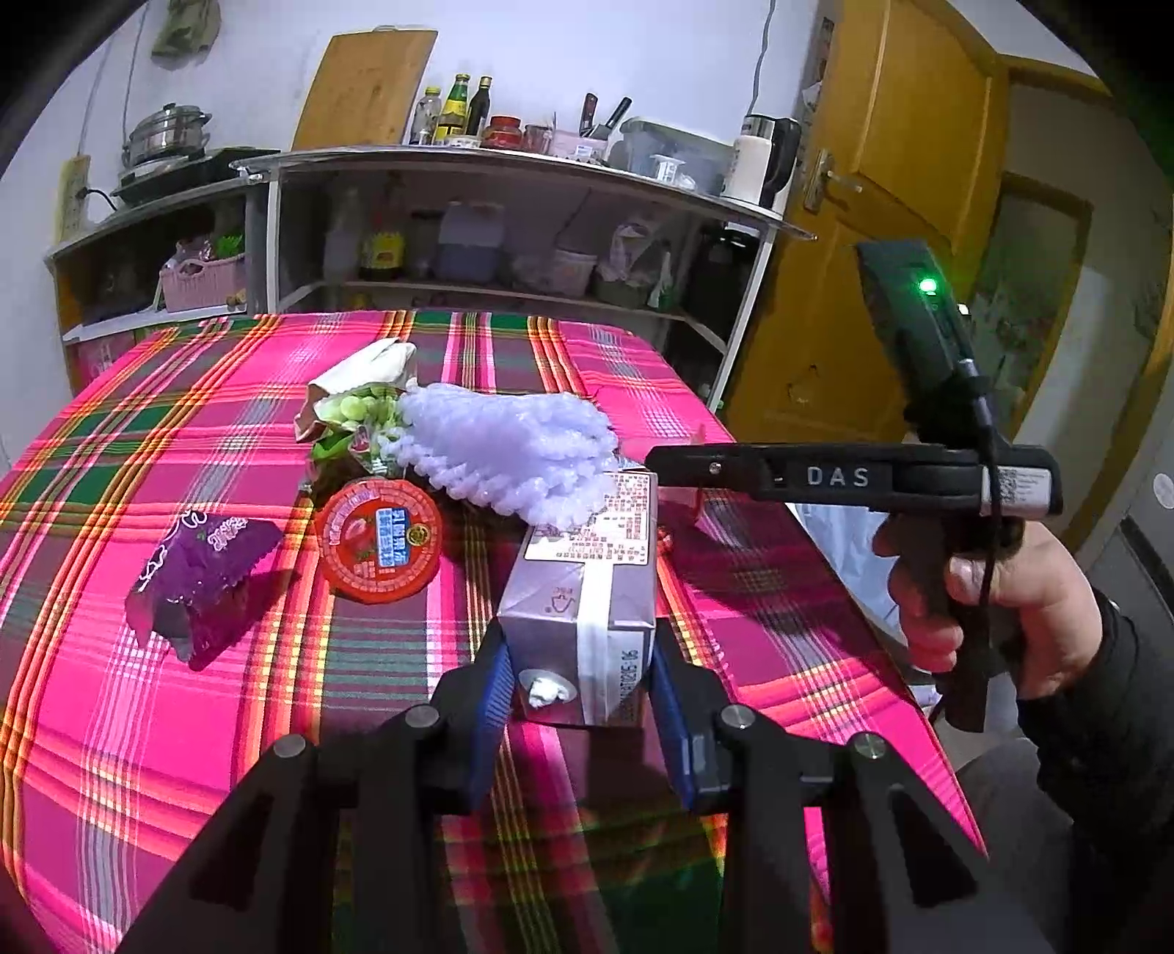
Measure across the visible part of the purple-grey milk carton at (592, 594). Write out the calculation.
Actual size ≈ 3.7 cm
Opposite edges: (504, 593), (656, 595)
Apparent size = √((656 − 504)² + (595 − 593)²) = 152 px
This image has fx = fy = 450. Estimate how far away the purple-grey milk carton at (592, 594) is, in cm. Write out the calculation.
Depth = focal length × actual size / apparent size = 450 × 3.7 / 152 = 11.0 cm
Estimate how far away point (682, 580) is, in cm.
19.7
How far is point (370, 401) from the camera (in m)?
0.158
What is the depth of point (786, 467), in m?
0.137
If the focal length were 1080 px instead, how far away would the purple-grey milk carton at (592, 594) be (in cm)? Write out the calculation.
Depth = focal length × actual size / apparent size = 1080 × 3.7 / 152 = 26.3 cm
